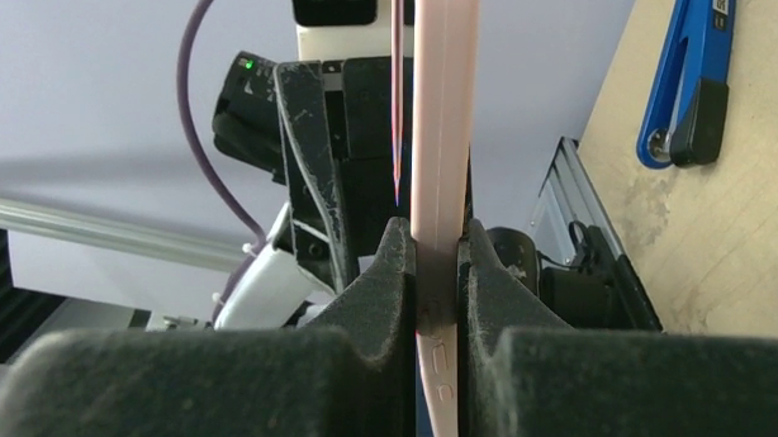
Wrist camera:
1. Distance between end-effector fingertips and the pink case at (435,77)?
6 cm
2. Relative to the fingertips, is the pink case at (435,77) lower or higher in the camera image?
higher
